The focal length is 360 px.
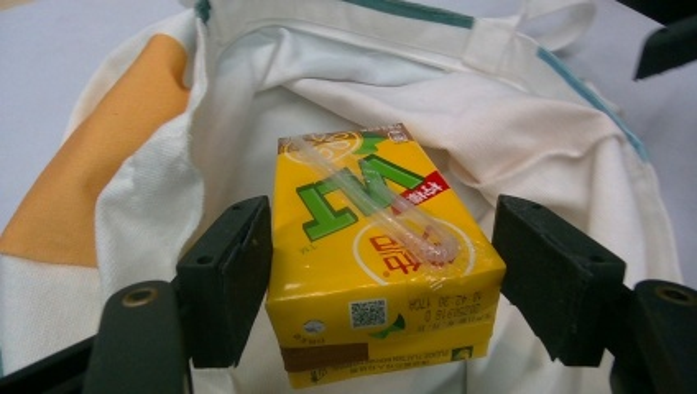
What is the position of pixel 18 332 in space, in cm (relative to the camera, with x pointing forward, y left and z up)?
(11.8, 11.0, -4.5)

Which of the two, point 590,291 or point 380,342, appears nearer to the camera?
point 590,291

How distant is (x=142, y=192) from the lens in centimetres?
11.2

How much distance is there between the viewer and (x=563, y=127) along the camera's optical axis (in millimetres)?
168

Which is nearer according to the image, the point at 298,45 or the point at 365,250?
the point at 365,250

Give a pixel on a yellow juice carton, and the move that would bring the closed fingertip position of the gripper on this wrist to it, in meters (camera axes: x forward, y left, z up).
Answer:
(378, 271), offset (-0.029, 0.002, -0.010)

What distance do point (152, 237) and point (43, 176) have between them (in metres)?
0.06

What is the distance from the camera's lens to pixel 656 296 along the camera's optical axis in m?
0.06

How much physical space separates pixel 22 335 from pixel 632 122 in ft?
1.20

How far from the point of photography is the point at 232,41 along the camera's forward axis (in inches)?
7.91

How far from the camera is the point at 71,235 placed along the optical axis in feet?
0.42

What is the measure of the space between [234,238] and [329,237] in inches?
1.07

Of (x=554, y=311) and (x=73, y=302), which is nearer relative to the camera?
(x=554, y=311)

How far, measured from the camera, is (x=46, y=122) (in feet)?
0.71

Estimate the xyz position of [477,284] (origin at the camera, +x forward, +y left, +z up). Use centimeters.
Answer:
(8.5, -3.1, -2.1)

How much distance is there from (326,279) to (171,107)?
11.7 cm

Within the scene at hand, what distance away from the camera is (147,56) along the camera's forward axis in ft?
0.52

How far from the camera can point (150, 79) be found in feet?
0.50
